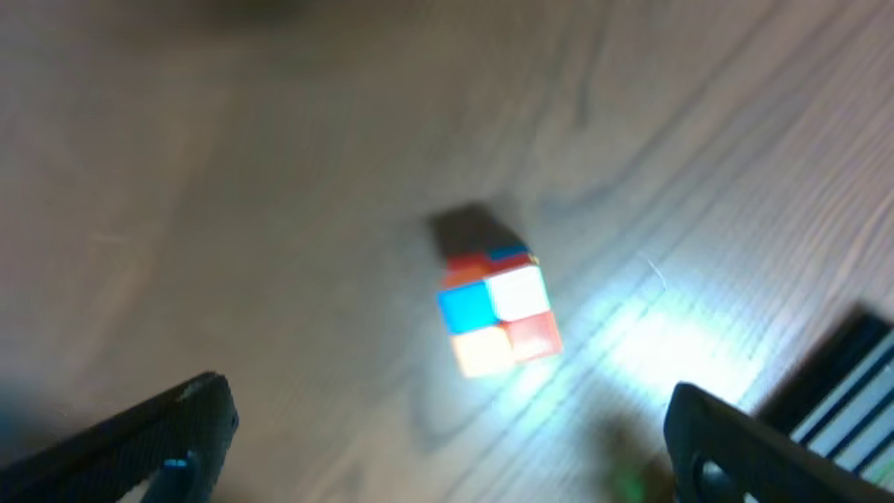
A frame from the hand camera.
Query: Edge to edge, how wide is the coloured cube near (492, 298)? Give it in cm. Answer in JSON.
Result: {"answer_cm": 5.2}
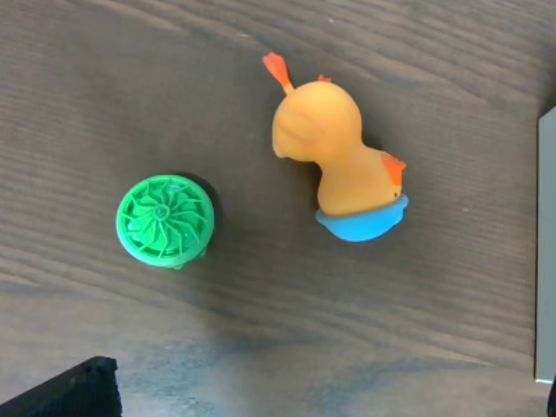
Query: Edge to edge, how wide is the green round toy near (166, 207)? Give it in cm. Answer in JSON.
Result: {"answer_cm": 5.2}
